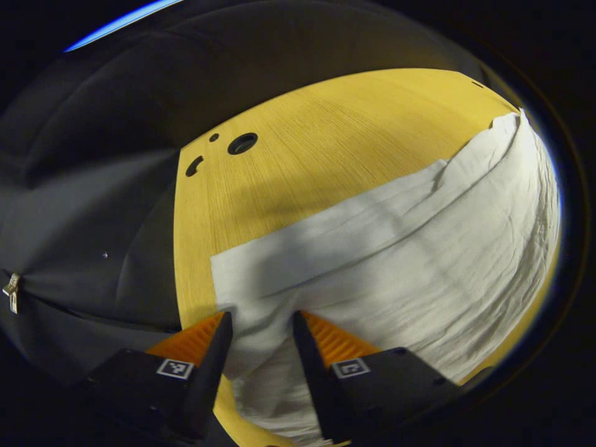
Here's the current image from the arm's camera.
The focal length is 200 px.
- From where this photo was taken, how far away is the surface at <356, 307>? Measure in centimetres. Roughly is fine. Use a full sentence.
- The camera sees the surface at <356, 307> at a depth of 14 cm.
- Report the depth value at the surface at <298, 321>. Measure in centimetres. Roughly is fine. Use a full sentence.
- The depth of the surface at <298, 321> is 13 cm.
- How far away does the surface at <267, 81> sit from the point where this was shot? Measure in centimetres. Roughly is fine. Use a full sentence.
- From the viewpoint of this photo, the surface at <267, 81> is 28 cm away.
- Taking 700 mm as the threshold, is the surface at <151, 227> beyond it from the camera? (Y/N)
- N
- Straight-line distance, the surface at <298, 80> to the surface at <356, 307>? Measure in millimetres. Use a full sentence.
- The vector from the surface at <298, 80> to the surface at <356, 307> has a length of 434 mm.
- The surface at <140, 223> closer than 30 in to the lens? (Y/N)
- Y
